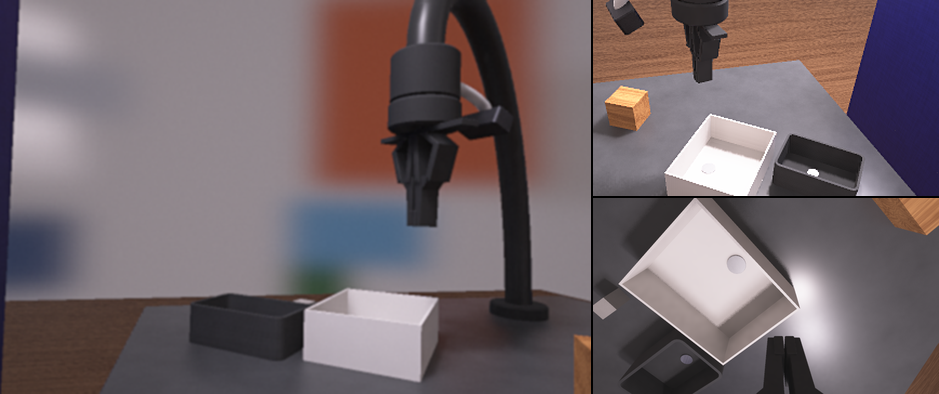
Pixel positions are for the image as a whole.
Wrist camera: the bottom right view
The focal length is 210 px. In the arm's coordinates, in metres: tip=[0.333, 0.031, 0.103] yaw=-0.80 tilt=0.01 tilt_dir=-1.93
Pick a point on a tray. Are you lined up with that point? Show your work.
Tray: pixel (671, 368)
Going straight down, the gripper lands at: (775, 274)
Error right in the picture ≈ -0.167 m
Error up in the picture ≈ -0.164 m
Picture right, in the arm's axes = (cos(yaw), sin(yaw)) = (cos(-0.80), sin(-0.80)) = (0.697, -0.717)
Picture up, in the arm's axes = (-sin(yaw), cos(yaw)) = (0.717, 0.697)
Move = error right × picture right + error up × picture up = -0.167 × (0.697, -0.717) + (-0.164) × (0.717, 0.697) = (-0.234, 0.005) m
Goal = tip + move = (0.333, 0.031) + (-0.234, 0.005) = (0.099, 0.036) m
Distance to move = √((-0.234)² + 0.005²) = 0.234 m
Lined up (within 0.02 m)? 0.234 ≥ 0.02, so no
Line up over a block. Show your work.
Block: pixel (610, 303)
Going straight down, the gripper lands at: (775, 274)
Error right in the picture ≈ -0.207 m
Error up in the picture ≈ -0.028 m
Picture right, in the arm's axes = (cos(yaw), sin(yaw)) = (cos(-0.80), sin(-0.80)) = (0.697, -0.717)
Picture up, in the arm's axes = (-sin(yaw), cos(yaw)) = (0.717, 0.697)
Move = error right × picture right + error up × picture up = -0.207 × (0.697, -0.717) + (-0.028) × (0.717, 0.697) = (-0.164, 0.129) m
Goal = tip + move = (0.333, 0.031) + (-0.164, 0.129) = (0.169, 0.160) m
Distance to move = √((-0.164)² + 0.129²) = 0.209 m
Already lined up (within 0.02 m)? 0.209 ≥ 0.02, so no
